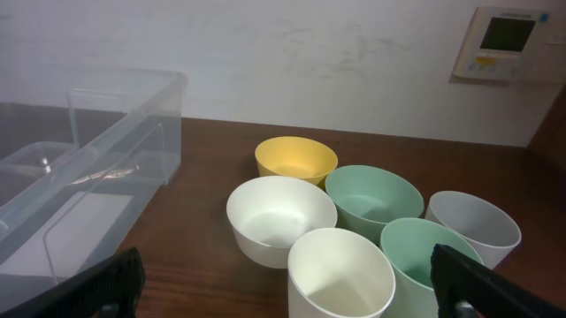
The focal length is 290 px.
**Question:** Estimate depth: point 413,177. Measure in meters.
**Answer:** 0.478 m

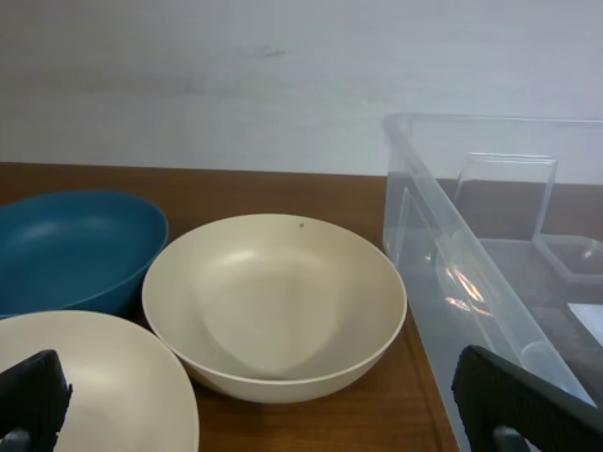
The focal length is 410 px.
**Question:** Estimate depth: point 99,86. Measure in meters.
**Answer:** 0.557 m

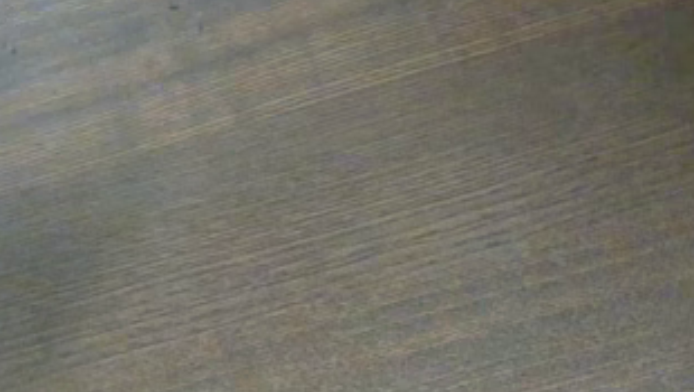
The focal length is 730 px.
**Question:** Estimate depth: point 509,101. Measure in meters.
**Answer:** 0.391 m

